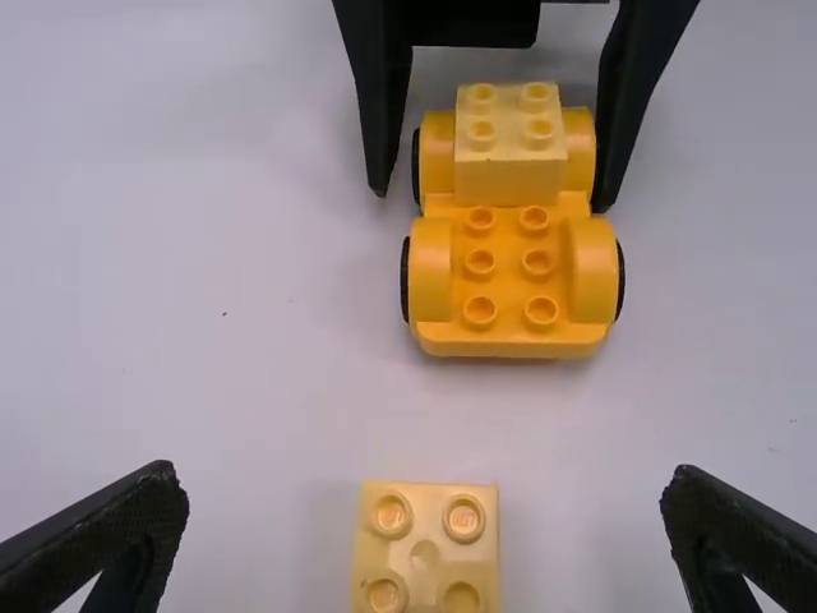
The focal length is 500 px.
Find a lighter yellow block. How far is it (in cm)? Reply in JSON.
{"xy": [427, 539], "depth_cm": 10.7}
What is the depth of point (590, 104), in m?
0.204
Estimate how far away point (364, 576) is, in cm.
10.3
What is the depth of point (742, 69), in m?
0.209
